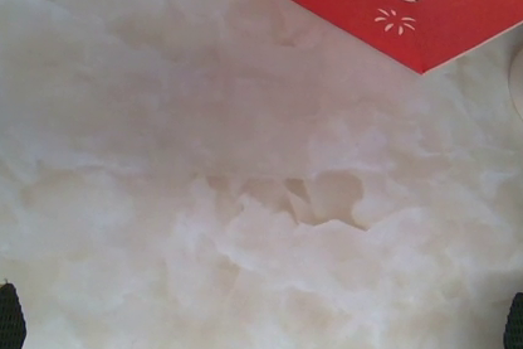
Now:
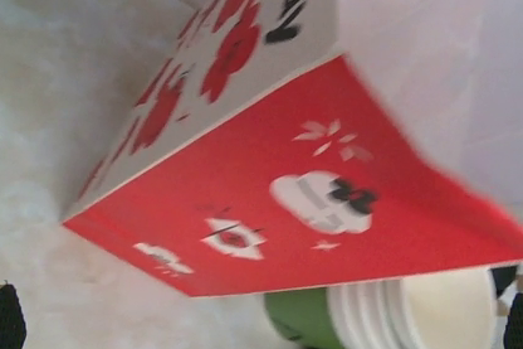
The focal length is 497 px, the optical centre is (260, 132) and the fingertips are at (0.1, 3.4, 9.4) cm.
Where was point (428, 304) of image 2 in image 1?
out of view
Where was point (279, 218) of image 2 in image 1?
out of view
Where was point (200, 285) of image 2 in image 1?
[439, 41]
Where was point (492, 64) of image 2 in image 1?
out of view
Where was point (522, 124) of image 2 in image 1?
out of view
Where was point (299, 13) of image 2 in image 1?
out of view
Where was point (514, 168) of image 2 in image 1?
out of view
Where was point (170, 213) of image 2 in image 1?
out of view
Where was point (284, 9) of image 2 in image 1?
out of view
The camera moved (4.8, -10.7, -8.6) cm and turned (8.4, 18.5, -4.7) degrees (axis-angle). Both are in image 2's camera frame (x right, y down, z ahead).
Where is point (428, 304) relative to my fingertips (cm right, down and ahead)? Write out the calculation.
Match in image 1: out of view, so can't triangulate
Depth by eye: about 28.3 cm
Right of the camera = (x - centre x) * depth / focal length = (428 - 260) * 28.3 / 497 = 9.6 cm
Down from the camera = (y - centre y) * depth / focal length = (304 - 132) * 28.3 / 497 = 9.8 cm
From the fingertips = (right, down, depth) - fingertips = (9.6, 9.8, 28.3) - (0.1, 3.4, 9.4) = (9.5, 6.4, 18.9) cm
Is that point where the fingertips would close? no
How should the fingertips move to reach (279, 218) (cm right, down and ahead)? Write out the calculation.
Match in image 1: out of view, so can't triangulate
Depth by eye: about 20.2 cm
Right of the camera = (x - centre x) * depth / focal length = (279 - 260) * 20.2 / 497 = 0.8 cm
Down from the camera = (y - centre y) * depth / focal length = (218 - 132) * 20.2 / 497 = 3.5 cm
From the fingertips = (right, down, depth) - fingertips = (0.8, 3.5, 20.2) - (0.1, 3.4, 9.4) = (0.7, 0.1, 10.8) cm
Is that point where the fingertips would close? no
